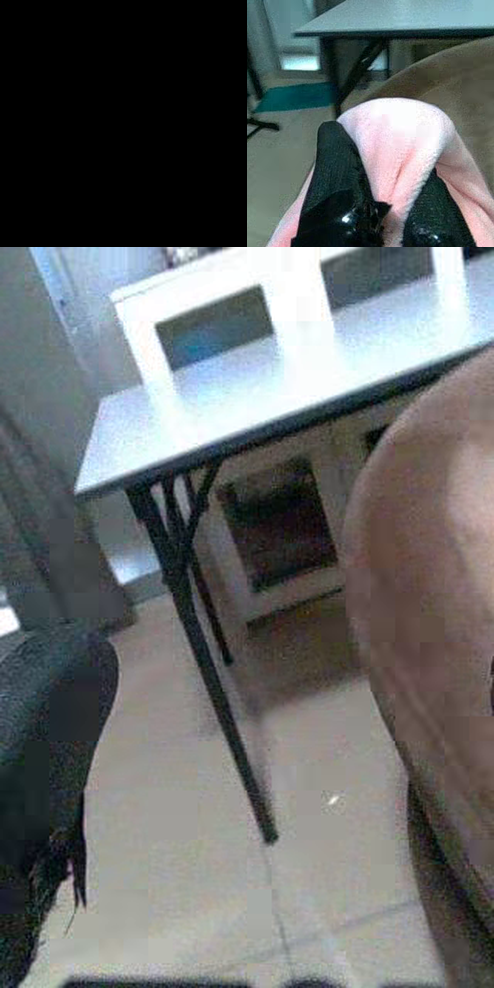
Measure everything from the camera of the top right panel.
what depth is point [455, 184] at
118 mm
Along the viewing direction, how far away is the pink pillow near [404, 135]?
71 mm
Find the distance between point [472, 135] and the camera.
405 mm
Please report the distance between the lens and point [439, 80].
420 mm
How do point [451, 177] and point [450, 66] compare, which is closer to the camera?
Point [451, 177]
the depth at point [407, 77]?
435 mm
